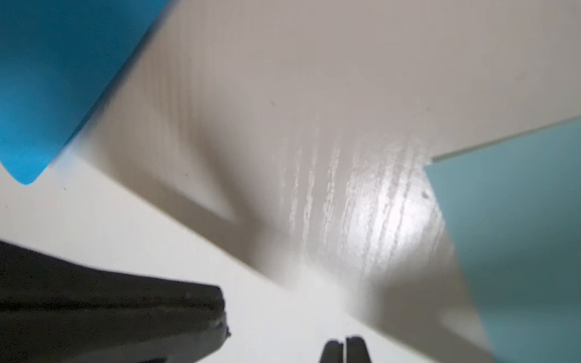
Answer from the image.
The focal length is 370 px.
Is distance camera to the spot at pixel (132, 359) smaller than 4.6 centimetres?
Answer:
no
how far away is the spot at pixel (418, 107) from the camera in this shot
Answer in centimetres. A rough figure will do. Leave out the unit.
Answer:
8
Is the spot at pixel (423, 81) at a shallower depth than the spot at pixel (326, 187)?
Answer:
yes
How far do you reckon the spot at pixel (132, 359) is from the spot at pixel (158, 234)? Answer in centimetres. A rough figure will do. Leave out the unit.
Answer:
6
